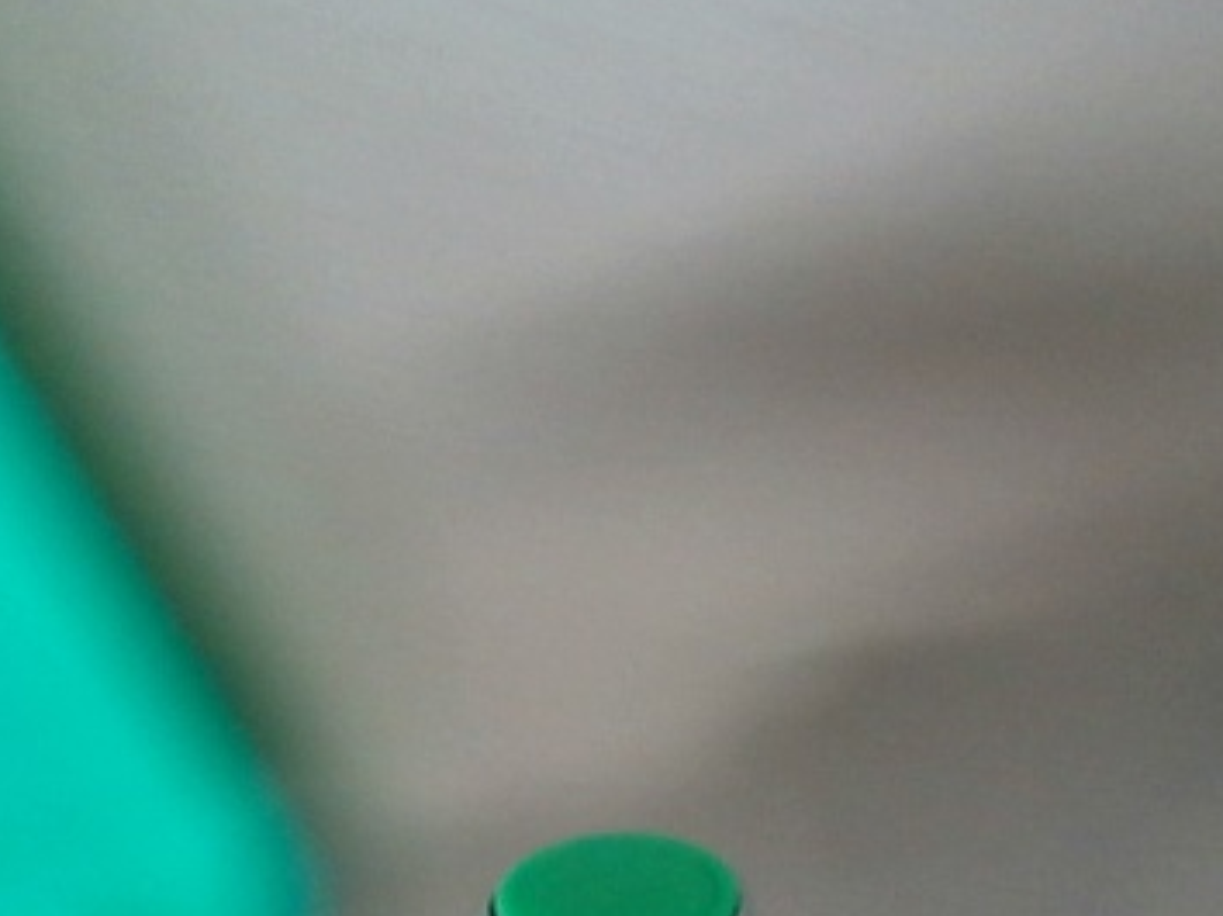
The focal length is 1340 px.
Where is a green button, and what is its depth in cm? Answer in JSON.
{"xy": [620, 903], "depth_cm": 13.5}
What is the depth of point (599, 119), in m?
0.194
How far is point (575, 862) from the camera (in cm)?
14.4
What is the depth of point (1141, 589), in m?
0.216
